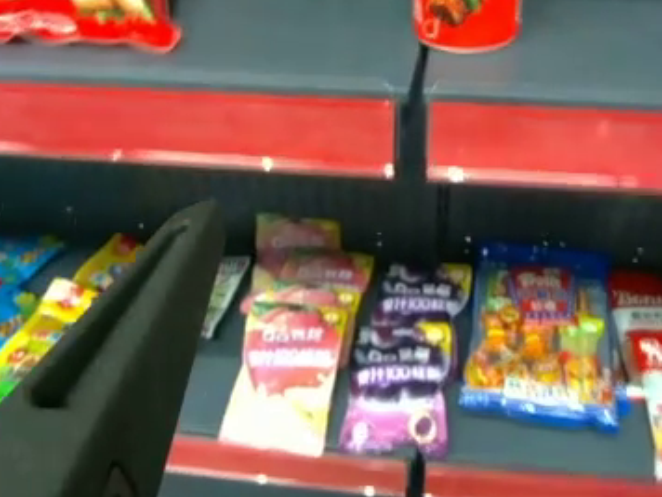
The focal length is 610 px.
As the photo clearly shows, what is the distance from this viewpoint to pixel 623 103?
29.7 centimetres

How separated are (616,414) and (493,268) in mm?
217

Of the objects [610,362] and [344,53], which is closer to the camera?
[344,53]

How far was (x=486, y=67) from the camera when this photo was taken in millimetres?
336

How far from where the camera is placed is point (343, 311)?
700 mm

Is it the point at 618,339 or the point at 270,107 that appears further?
the point at 618,339

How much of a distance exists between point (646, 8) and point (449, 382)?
1.359ft

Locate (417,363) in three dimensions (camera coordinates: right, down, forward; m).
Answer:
(0.096, 0.127, 0.664)

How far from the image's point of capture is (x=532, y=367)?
0.62 m

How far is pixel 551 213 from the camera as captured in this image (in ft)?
2.33

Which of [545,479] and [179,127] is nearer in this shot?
[179,127]

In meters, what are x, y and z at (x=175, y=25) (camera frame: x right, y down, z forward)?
(-0.095, -0.139, 0.398)

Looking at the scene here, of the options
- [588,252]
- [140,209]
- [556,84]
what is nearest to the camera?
[556,84]

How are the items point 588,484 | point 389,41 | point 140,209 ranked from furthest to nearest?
point 140,209
point 588,484
point 389,41

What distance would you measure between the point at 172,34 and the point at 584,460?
523 mm

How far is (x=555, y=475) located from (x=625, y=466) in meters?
0.07

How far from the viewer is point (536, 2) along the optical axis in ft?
1.30

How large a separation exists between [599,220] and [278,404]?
0.43m

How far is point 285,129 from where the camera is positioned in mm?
343

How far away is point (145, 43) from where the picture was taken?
15.51 inches

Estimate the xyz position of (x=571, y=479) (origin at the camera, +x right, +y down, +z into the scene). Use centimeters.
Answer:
(23.8, 22.8, 57.5)

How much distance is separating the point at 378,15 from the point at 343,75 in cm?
8.4

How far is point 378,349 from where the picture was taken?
0.69 m
